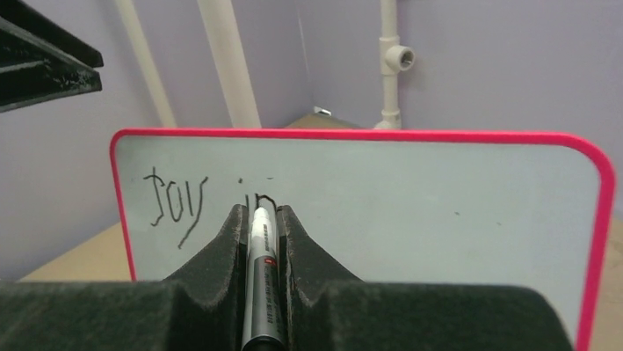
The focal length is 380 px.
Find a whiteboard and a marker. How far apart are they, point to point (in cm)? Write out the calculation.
Whiteboard: pixel (432, 207), depth ≈ 22.3 cm
Marker: pixel (264, 338), depth ≈ 7.8 cm
Gap in the image plane ≈ 9.8 cm
Depth gap = 22.3 − 7.8 = 14.5 cm
Straight-line distance = √(gap in the image plane² + depth gap²) = √(9.8² + 14.5²) = 17.5 cm
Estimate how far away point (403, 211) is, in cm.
23.1
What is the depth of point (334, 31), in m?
0.763
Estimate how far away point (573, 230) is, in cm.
19.0
